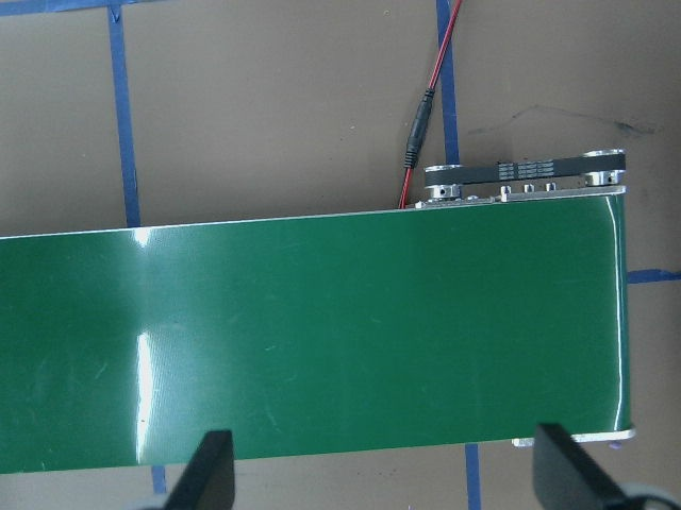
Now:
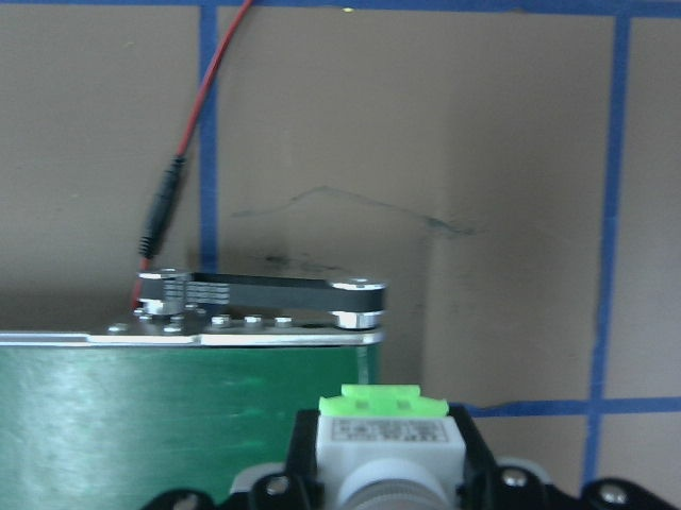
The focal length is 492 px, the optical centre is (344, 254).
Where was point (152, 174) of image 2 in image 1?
[408, 107]
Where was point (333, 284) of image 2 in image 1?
[585, 154]
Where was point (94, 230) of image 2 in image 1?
[366, 153]
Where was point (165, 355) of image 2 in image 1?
[472, 213]
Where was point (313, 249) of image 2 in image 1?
[531, 154]
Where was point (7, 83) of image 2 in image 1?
[300, 48]
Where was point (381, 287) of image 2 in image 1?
[622, 151]
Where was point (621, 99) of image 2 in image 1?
out of view
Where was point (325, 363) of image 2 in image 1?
[590, 209]
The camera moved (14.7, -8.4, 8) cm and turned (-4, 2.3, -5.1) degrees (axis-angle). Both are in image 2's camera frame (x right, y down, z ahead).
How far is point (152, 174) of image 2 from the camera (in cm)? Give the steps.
In image 1: (408, 107)
Lens distortion: small
With the camera's turn undone = (408, 107) rotated by (4, -2.3, 5.1) degrees = (404, 75)
Shift in x = 404 - 152 = 252 px
Pixels from centre = 404 - 344 = 60 px
Depth = (focal length × move right - pixels from centre × move ahead) / shift = (492 × 14.7 - 60 × 8) / 252 = (7232.4 - 480) / 252 = 6752.4 / 252 = 26.8 cm
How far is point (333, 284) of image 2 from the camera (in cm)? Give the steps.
In image 1: (585, 154)
Lens distortion: small
With the camera's turn undone = (585, 154) rotated by (4, -2.3, 5.1) degrees = (574, 141)
Shift in x = 574 - 333 = 241 px
Pixels from centre = 574 - 344 = 230 px
Depth = (focal length × move right - pixels from centre × move ahead) / shift = (492 × 14.7 - 230 × 8) / 241 = (7232.4 - 1840) / 241 = 5392.4 / 241 = 22.4 cm
